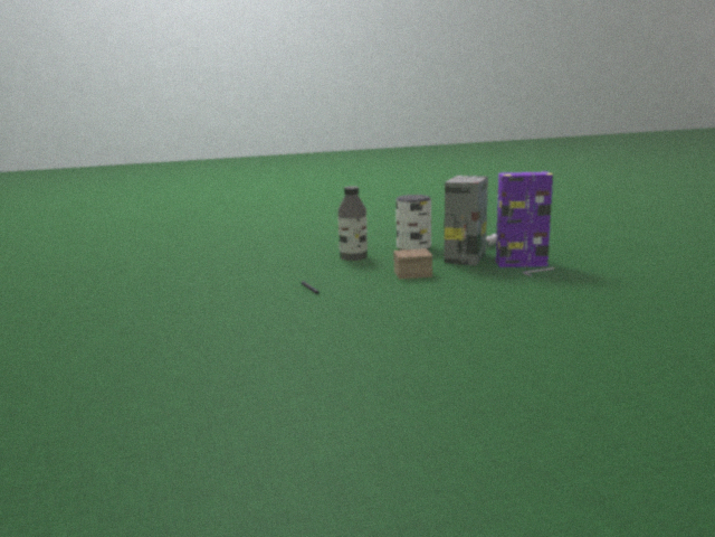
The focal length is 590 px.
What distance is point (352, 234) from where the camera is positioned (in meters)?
1.167

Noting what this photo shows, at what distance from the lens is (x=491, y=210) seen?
1.649 metres

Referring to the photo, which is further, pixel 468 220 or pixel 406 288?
pixel 468 220

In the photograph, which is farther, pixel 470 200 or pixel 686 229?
pixel 686 229

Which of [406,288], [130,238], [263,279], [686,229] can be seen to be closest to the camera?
[406,288]

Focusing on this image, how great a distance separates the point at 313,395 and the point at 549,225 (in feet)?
2.052

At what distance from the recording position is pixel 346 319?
865mm

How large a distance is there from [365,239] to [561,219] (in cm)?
59.7

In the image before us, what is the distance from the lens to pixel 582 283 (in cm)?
99.2

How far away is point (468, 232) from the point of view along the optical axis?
43.52 inches

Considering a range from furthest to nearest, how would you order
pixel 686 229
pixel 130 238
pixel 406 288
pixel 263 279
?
pixel 130 238, pixel 686 229, pixel 263 279, pixel 406 288

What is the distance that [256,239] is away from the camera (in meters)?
1.391

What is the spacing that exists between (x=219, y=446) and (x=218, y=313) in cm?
37.6

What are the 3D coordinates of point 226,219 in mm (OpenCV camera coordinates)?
(-368, -136, 1649)

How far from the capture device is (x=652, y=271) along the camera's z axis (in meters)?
1.046

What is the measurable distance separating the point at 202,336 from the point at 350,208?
0.446m

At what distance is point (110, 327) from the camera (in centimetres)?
86.5

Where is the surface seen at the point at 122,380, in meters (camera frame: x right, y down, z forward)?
(-0.277, 0.132, 0.693)

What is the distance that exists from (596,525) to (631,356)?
328mm

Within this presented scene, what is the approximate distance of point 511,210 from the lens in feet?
3.511

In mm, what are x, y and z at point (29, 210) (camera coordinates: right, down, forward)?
(-1064, -187, 1908)

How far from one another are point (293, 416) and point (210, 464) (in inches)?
4.06

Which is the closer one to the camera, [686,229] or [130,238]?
[686,229]
